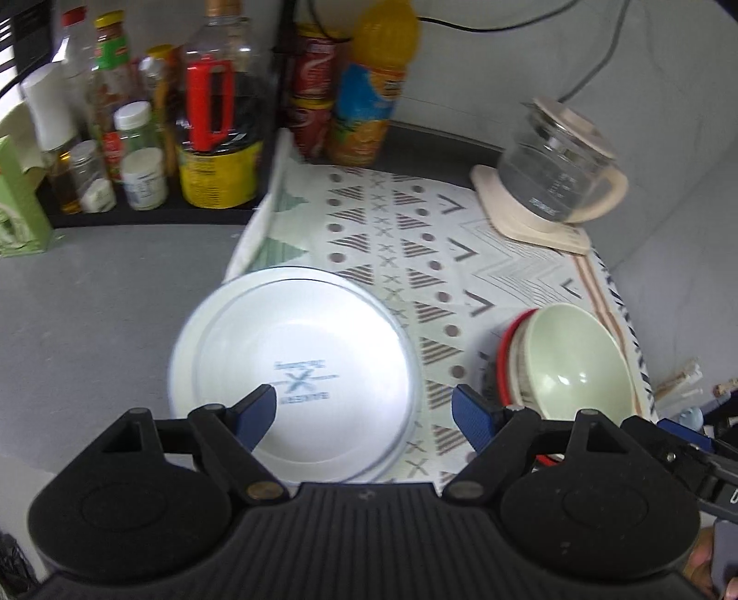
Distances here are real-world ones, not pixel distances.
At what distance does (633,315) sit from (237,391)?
1.200 metres

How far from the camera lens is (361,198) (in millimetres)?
443

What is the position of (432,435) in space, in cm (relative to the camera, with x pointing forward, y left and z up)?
(30.3, -6.2, -12.0)

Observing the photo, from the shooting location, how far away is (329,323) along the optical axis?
1.041 ft

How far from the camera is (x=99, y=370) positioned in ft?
0.831

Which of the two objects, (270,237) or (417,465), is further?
(270,237)

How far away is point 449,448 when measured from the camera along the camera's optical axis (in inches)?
11.83

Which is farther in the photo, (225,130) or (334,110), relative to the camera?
(334,110)

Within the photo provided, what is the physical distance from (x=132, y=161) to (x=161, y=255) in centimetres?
11.7

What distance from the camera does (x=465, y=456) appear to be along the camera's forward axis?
0.300 metres

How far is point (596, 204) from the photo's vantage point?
45.7 centimetres

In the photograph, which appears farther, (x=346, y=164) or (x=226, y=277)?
(x=346, y=164)

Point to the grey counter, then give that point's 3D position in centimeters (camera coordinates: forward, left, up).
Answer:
(101, 296), at (28.9, 28.5, 1.1)

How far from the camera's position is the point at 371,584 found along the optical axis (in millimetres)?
38

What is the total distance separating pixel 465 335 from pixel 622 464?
0.314 m

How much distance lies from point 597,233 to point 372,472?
93.5cm

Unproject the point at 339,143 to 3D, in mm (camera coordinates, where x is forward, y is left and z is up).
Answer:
(436, 37, 226)

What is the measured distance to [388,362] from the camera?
0.988 ft
